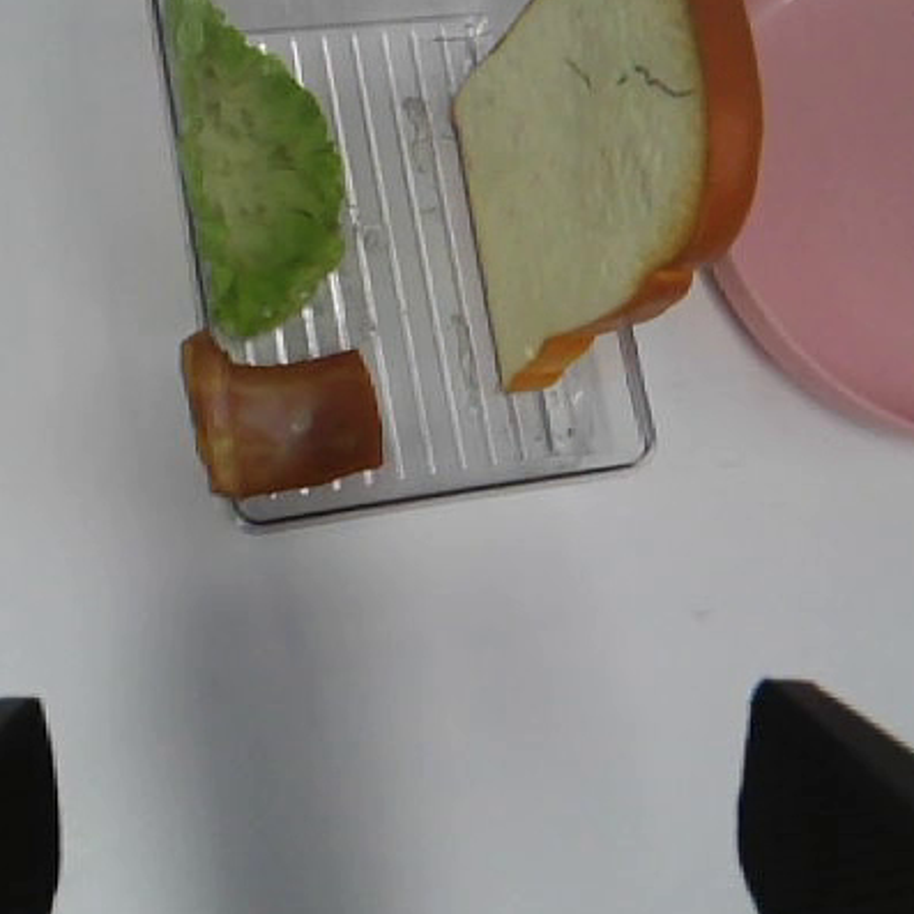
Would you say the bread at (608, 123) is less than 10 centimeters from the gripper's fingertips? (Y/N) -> N
